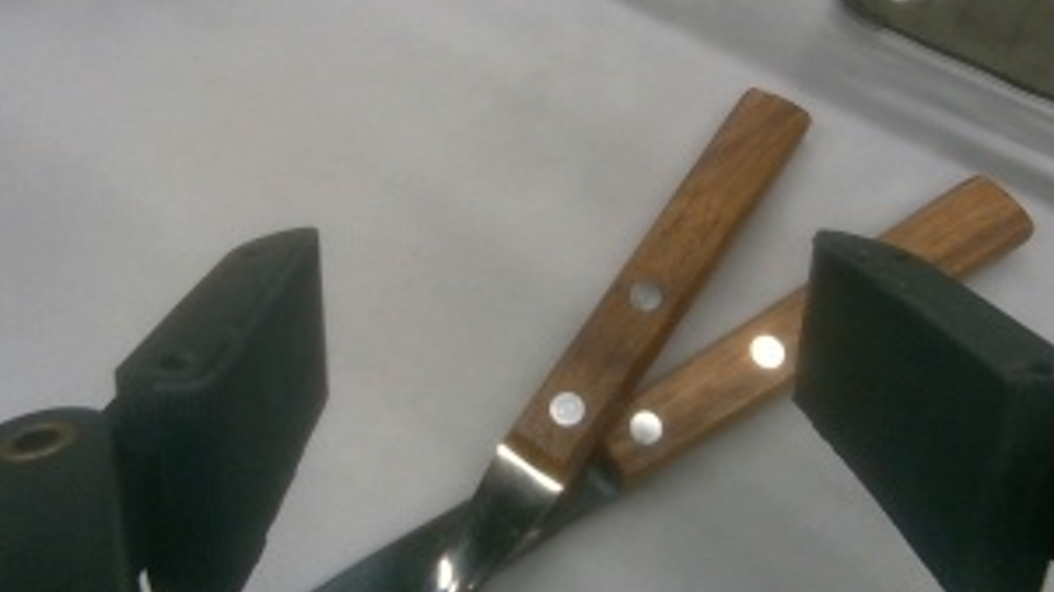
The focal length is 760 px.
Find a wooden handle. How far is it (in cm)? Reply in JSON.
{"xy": [593, 376], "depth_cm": 13.5}
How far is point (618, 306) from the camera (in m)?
0.142
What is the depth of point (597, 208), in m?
0.171
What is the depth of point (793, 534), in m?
0.138
